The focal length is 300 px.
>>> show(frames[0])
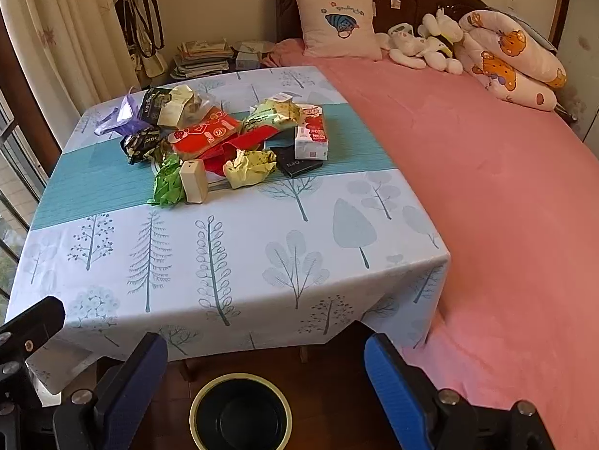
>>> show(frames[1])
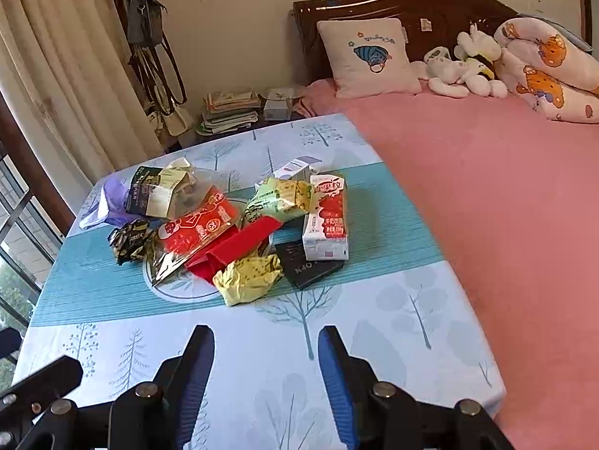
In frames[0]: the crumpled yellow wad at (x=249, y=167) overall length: 8.6 centimeters
